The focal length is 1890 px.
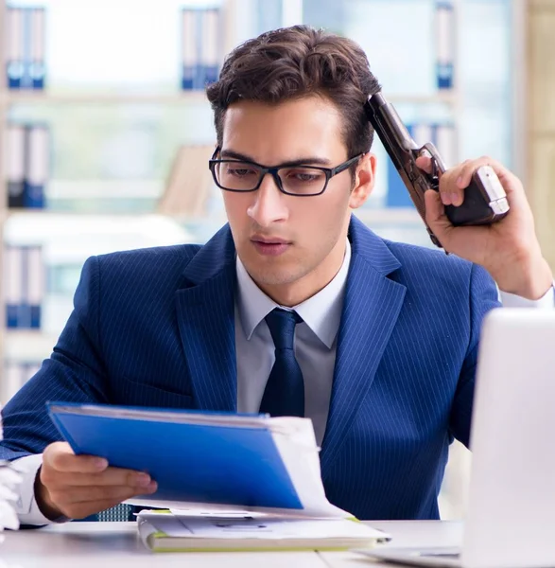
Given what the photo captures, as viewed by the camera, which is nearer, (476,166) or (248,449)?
(248,449)

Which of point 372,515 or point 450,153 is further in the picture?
point 450,153

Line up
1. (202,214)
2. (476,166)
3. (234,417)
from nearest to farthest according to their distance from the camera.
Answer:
1. (234,417)
2. (476,166)
3. (202,214)

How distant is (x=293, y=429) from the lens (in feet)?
6.65

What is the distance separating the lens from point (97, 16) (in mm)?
6891

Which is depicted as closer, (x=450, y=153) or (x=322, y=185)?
(x=322, y=185)

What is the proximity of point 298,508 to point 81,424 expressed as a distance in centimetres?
36

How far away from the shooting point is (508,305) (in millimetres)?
3352

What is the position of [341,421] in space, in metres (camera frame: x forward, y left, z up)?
(3.09, -0.11, -0.22)

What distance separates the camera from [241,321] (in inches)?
134

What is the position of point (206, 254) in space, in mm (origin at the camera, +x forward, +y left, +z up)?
(3559, 134, 56)

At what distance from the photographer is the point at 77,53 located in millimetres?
6887

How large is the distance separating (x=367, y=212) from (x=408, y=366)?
144 inches

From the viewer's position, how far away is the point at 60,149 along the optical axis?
6879 mm

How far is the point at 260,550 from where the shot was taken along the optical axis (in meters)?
2.25

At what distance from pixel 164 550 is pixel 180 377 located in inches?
40.1

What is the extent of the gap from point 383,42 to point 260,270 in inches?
158

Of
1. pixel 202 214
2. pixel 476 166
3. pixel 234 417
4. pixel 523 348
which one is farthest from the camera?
pixel 202 214

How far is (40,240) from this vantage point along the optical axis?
6937 millimetres

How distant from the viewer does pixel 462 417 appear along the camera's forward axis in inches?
131

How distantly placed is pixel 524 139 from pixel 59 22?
1752 millimetres

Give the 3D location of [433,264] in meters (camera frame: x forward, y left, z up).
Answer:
(3.55, -0.29, 0.04)

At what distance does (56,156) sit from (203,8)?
0.76 m
